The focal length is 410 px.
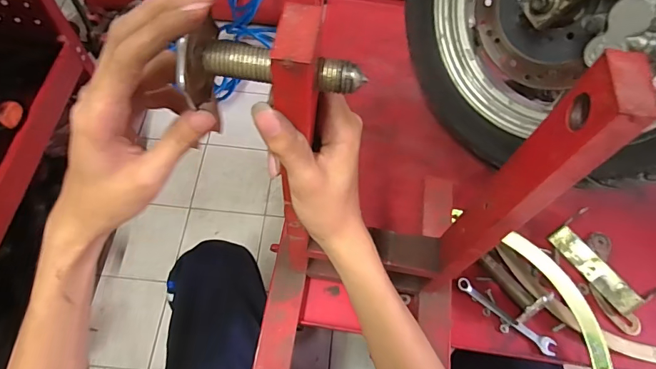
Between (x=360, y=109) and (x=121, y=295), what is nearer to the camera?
(x=360, y=109)

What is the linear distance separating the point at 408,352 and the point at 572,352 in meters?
0.316

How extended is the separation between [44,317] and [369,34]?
26.60 inches

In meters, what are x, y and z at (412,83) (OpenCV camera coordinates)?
(0.142, -0.170, 0.703)

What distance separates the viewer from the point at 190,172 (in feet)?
3.744

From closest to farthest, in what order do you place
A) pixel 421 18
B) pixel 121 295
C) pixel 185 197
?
pixel 421 18 < pixel 121 295 < pixel 185 197

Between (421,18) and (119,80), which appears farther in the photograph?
(421,18)

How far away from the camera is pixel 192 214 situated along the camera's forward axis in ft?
3.582

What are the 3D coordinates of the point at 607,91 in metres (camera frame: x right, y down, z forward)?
(0.133, -0.044, 0.200)

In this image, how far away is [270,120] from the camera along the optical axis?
221 mm

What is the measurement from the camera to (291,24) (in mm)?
202

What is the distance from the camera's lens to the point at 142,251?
41.44 inches

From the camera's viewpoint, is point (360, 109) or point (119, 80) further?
point (360, 109)

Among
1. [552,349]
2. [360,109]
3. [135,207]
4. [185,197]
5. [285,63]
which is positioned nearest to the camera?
[285,63]

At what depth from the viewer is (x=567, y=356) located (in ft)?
1.641

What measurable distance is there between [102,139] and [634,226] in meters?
0.701

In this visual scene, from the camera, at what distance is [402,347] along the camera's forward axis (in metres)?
0.303

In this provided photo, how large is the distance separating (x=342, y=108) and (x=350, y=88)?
1.73 inches

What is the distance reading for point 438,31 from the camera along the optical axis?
577 mm

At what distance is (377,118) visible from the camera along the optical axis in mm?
707

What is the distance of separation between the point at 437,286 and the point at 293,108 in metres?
0.308

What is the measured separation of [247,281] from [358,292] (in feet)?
0.999

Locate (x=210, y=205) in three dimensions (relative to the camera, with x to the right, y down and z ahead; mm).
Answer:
(-318, 56, 1098)
